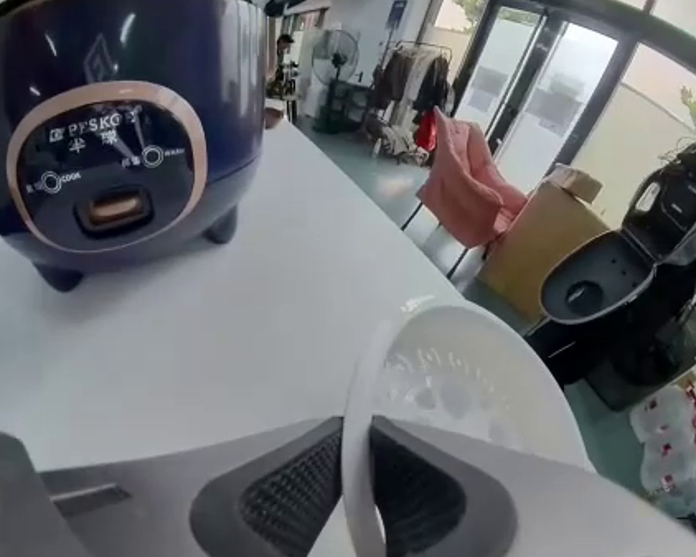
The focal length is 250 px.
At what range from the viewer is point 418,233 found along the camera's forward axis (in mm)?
1915

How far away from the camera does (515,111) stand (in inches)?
83.67

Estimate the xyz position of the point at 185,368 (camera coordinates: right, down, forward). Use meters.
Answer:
(-0.127, 0.068, 0.168)

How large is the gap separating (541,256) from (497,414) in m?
1.609

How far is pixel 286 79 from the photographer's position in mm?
2675

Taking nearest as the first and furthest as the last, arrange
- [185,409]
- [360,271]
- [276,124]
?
[185,409] → [360,271] → [276,124]

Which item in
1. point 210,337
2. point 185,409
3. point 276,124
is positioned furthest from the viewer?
point 276,124

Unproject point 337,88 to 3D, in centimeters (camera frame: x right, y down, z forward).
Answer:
(-18.6, -291.0, 334.0)

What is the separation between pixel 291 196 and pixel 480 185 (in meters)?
1.269

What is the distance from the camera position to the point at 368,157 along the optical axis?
9.846 feet

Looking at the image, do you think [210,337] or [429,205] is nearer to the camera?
[210,337]

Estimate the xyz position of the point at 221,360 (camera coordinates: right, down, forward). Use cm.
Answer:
(-10.1, 6.3, 18.1)

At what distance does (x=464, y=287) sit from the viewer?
61.00 inches

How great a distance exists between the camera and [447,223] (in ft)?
4.962

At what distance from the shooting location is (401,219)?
202.9cm

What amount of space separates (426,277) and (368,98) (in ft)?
12.732

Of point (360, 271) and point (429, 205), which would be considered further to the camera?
point (429, 205)

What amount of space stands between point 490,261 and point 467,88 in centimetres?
245.3

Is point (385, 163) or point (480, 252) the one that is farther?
point (385, 163)

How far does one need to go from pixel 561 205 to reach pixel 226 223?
1619 millimetres

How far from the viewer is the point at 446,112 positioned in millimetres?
2559

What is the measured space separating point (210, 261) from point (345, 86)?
13.968 ft

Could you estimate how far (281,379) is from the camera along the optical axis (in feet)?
0.599
